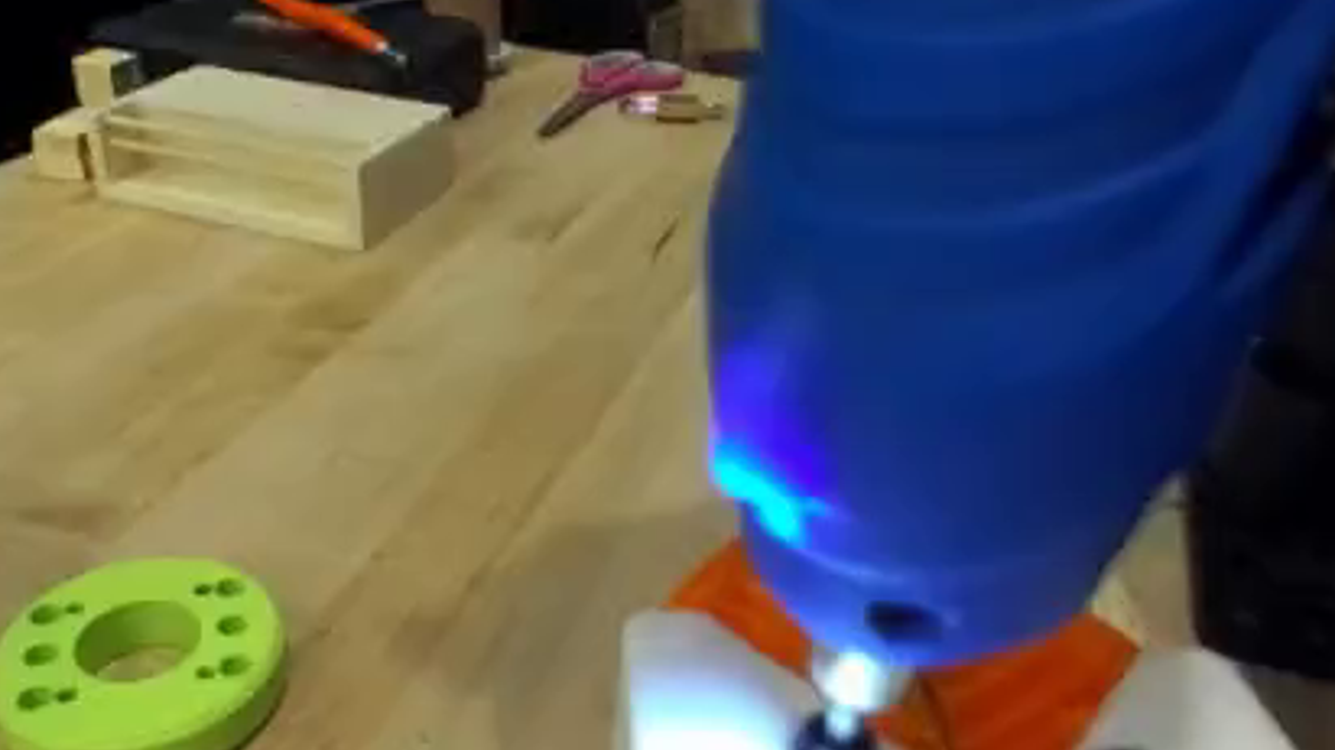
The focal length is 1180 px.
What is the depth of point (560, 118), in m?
0.860
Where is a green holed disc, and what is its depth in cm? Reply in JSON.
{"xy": [134, 670], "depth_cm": 38.4}
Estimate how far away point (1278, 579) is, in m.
0.437
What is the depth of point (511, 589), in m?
0.429
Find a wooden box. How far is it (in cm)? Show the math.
Pixel: (306, 160)
Edge pixels: (98, 125), (446, 186)
Size in the image = sqrt((446 - 98)^2 + (186 - 125)^2) = 353 px
True size ≈ 21.0 cm
Depth = focal length * true size / size in the image = 1180 * 21.0 / 353 = 70.2 cm
